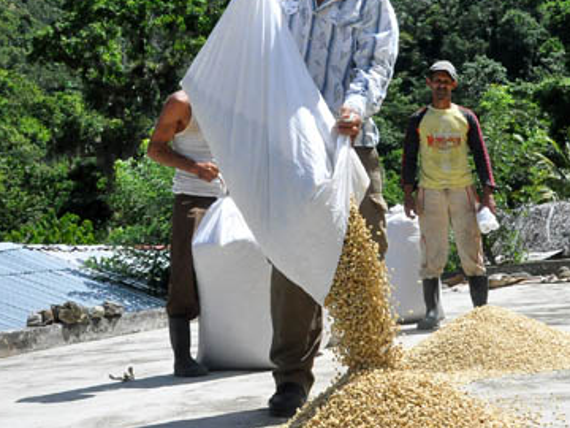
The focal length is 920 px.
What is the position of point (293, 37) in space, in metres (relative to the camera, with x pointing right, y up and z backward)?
(0.03, 0.69, -3.57)

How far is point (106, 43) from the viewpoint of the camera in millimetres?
27304

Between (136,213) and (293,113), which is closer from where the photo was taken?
(293,113)

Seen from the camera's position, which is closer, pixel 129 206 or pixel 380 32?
pixel 380 32

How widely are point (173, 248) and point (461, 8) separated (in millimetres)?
45456

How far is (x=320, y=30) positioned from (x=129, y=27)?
24838mm

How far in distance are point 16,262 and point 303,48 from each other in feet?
26.6

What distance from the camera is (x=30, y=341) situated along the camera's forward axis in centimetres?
760

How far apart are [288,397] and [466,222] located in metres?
3.19

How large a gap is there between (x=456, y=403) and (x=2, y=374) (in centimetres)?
352

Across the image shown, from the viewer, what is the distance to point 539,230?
614 inches

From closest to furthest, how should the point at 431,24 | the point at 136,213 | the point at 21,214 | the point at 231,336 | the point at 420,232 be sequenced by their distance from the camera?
the point at 231,336 < the point at 420,232 < the point at 136,213 < the point at 21,214 < the point at 431,24

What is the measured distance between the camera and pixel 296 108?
323cm

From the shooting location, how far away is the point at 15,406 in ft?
13.8

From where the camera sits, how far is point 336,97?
3.59 metres

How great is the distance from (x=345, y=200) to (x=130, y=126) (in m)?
25.5

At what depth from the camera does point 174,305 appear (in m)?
4.86

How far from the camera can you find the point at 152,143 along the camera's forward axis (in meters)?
4.62

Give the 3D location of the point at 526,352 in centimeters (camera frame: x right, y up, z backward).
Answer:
(114, -65, -430)

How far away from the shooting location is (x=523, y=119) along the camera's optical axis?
23.7 meters

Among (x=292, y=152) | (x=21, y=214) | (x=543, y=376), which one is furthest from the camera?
(x=21, y=214)

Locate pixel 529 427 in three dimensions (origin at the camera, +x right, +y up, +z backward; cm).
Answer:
(79, -68, -295)
